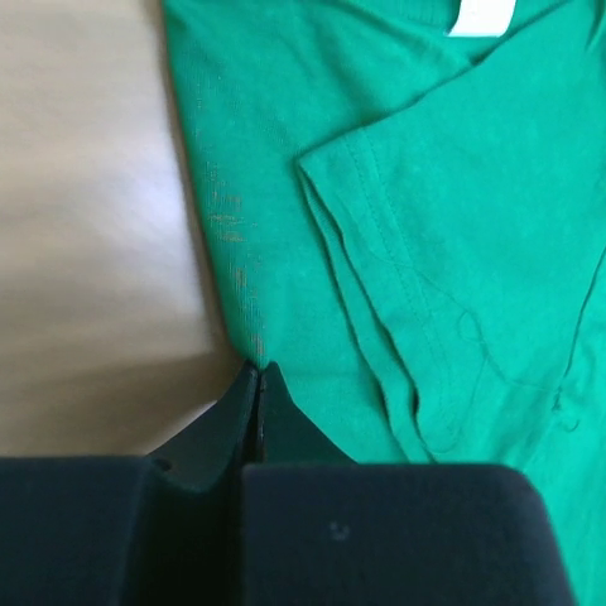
Seen from the camera, would moving rightward make the gripper's sideways miss of the small white neck label at <470, 24> worse? no
With pixel columns counted from the left edge, is the centre column minus the small white neck label at <470, 24>'s column positive or negative? negative
